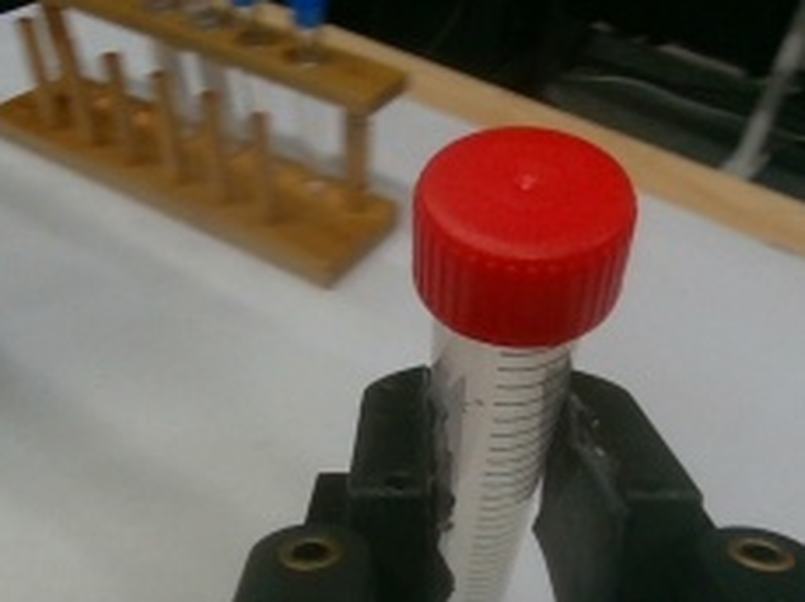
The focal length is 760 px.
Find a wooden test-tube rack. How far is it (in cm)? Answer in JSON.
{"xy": [306, 215], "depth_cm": 38.8}
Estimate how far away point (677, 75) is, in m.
2.022
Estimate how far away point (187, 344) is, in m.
0.339
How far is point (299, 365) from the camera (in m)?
0.335
